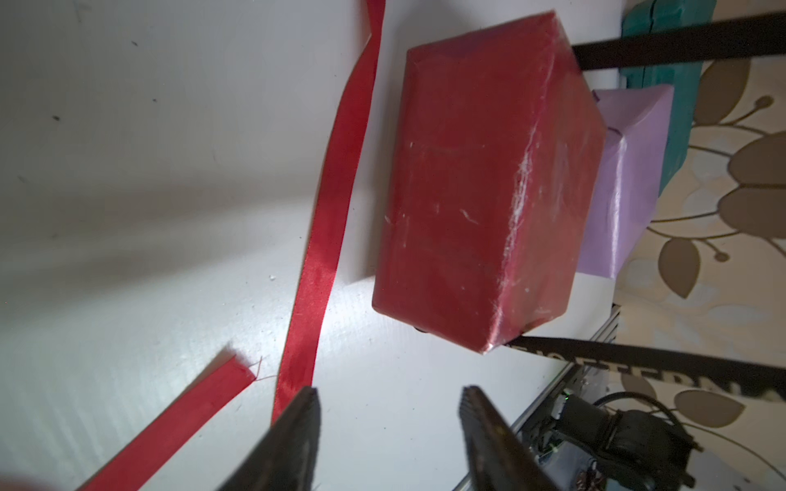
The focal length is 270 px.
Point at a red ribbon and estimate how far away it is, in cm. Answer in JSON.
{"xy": [345, 145], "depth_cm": 15.5}
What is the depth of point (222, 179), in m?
0.124
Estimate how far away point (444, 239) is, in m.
0.139
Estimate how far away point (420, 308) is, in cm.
14.8
